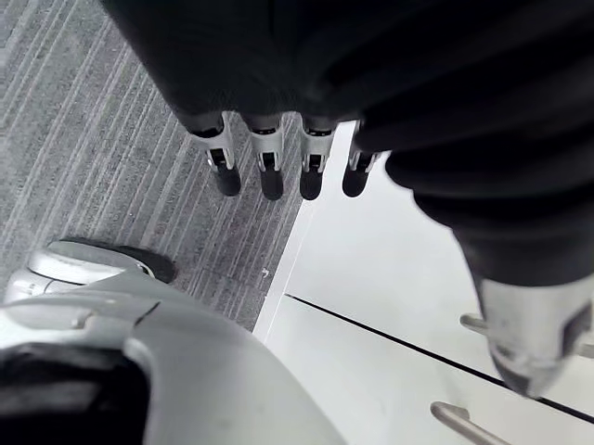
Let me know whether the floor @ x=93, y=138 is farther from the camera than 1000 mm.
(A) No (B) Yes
A
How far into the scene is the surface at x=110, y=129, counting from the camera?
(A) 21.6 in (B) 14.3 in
A
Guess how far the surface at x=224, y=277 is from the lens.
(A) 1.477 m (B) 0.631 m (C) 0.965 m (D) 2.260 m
B
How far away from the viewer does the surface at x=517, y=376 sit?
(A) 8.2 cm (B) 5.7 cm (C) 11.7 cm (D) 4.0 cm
C
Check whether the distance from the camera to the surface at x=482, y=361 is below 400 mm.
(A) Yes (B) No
A
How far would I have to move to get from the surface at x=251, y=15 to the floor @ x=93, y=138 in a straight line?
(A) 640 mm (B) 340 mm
A
